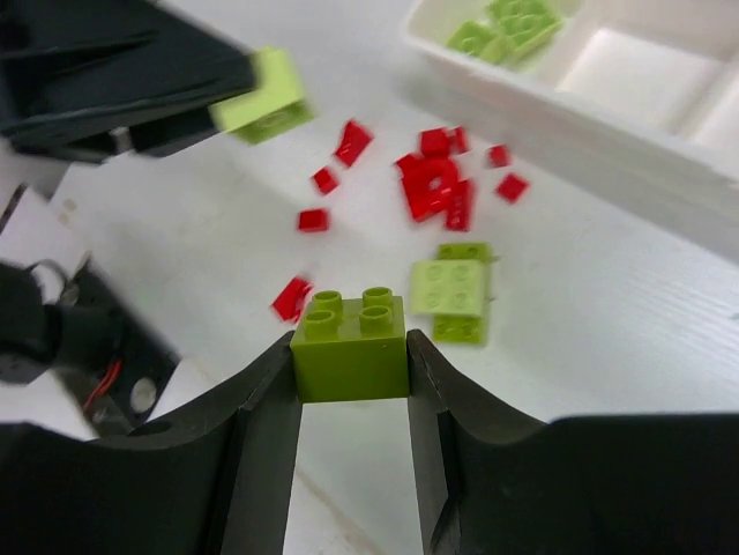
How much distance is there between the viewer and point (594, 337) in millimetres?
259

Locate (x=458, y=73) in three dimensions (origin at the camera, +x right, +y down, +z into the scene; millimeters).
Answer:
(53, -125, 275)

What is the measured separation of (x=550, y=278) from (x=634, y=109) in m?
0.112

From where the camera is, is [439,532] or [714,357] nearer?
[439,532]

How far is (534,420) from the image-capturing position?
76mm

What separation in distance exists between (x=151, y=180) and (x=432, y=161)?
31.7cm

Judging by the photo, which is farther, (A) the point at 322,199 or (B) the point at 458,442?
(A) the point at 322,199

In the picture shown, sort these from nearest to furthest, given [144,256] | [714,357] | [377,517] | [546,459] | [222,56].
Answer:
1. [546,459]
2. [222,56]
3. [714,357]
4. [377,517]
5. [144,256]

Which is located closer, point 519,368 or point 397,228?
point 519,368

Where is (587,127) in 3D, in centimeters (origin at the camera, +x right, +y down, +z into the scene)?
(11.2, -7.9, 23.5)

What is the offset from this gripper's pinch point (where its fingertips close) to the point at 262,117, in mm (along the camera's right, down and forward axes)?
(-35, -80, 19)

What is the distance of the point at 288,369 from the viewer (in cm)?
11.5

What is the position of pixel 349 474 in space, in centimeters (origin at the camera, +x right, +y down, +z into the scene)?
(-1.5, 13.1, 30.8)

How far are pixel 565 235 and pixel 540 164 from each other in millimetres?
50

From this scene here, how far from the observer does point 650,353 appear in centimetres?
24.4

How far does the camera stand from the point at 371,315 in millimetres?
136

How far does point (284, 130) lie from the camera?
18.2cm

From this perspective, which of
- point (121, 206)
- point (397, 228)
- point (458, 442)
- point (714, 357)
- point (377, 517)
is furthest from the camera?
point (121, 206)

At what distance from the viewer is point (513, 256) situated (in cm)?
28.9

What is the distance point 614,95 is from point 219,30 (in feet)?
1.301

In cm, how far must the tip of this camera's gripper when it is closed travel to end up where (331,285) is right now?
20.0

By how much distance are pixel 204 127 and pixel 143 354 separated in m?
0.291

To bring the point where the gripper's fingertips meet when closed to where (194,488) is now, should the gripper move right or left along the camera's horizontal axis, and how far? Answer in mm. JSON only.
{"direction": "left", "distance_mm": 16}

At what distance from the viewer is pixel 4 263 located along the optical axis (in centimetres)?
36.1

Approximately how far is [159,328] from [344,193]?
21.9 centimetres

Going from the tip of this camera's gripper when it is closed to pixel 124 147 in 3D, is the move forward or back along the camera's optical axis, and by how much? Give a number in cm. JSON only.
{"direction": "forward", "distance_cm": 5.5}

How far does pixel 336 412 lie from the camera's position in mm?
323
